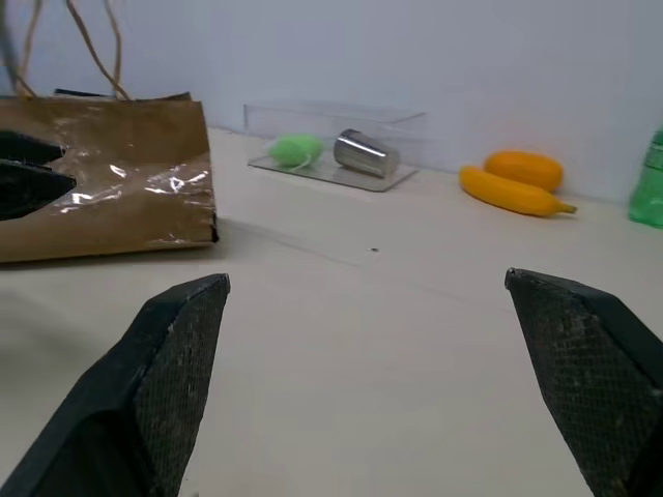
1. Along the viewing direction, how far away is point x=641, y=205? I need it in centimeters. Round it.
Maybe 51 centimeters.
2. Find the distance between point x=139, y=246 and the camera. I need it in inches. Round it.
It's about 14 inches away.
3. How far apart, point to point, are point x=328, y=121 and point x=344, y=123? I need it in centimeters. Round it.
They're about 3 centimeters apart.
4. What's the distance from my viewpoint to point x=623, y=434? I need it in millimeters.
About 63 millimeters.
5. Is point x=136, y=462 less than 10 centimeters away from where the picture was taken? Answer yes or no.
yes
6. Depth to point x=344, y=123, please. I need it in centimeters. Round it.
Close to 64 centimeters.
